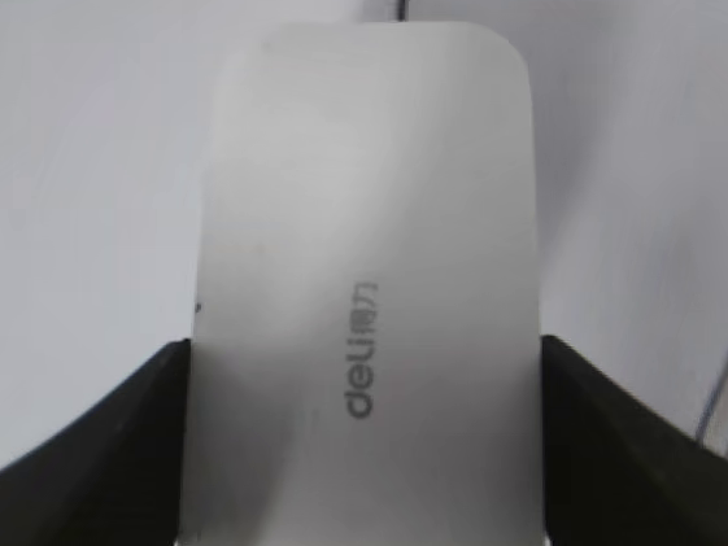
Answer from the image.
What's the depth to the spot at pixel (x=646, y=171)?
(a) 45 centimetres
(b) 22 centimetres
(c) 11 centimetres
b
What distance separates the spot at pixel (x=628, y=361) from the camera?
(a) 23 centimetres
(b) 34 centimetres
a
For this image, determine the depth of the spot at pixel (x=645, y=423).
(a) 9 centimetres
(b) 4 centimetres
a
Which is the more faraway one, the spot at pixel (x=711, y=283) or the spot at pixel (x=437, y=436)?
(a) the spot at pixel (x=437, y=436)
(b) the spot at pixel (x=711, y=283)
b
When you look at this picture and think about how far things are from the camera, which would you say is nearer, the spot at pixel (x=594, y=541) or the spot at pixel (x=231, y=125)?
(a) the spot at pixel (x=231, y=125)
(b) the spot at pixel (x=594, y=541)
b
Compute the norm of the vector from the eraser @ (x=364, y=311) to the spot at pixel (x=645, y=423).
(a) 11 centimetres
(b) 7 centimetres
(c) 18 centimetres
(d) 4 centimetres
d
